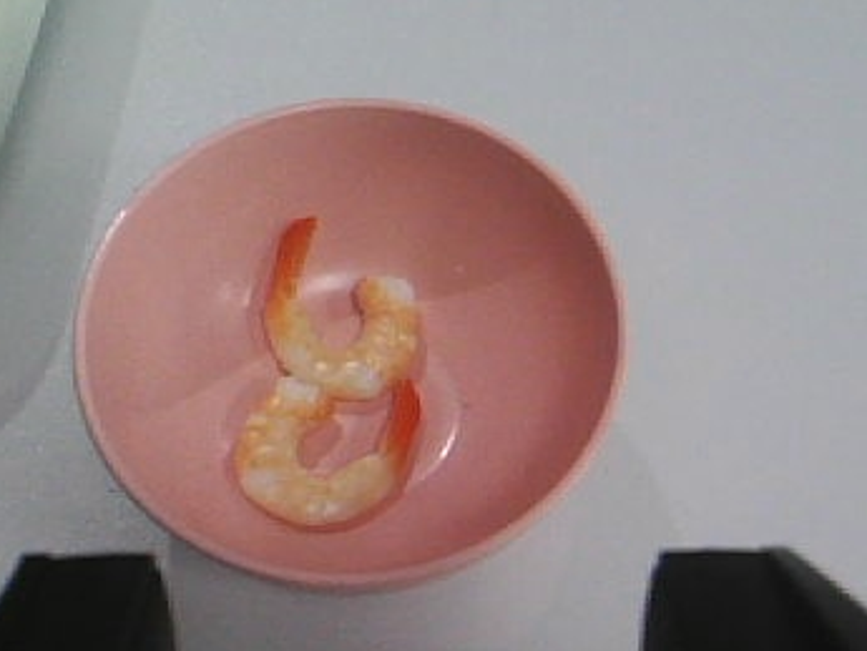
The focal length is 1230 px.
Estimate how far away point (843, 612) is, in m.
0.098
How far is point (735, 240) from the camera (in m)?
0.385
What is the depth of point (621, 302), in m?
0.304
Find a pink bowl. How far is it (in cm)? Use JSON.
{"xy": [428, 199], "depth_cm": 35.0}
